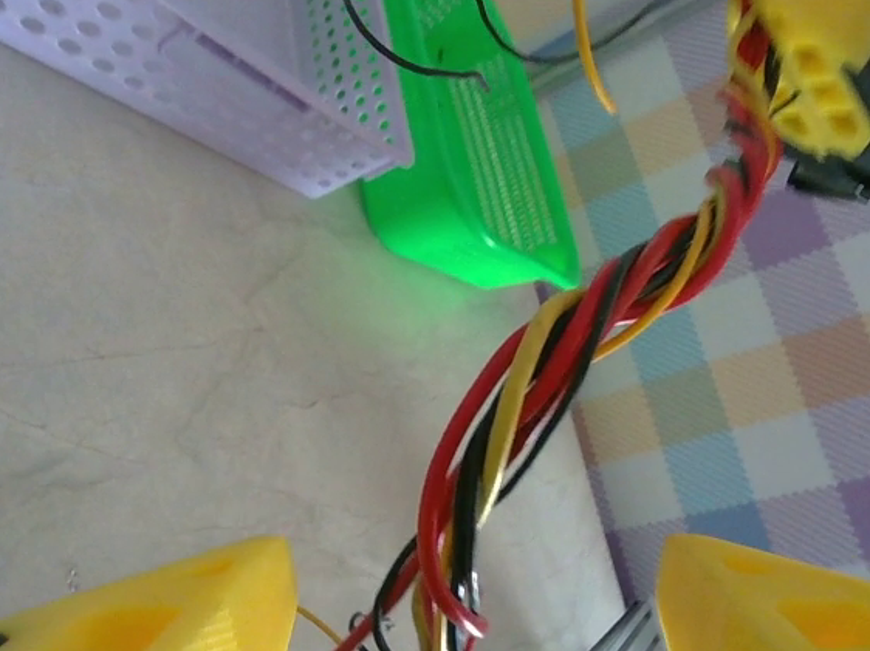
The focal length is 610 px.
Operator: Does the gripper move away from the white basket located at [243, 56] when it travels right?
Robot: Yes.
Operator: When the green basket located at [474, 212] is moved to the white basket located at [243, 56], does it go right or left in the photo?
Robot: Left.
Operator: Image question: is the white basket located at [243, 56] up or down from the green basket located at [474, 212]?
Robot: Up.
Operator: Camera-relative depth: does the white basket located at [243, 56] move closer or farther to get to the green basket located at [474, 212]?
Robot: Farther.
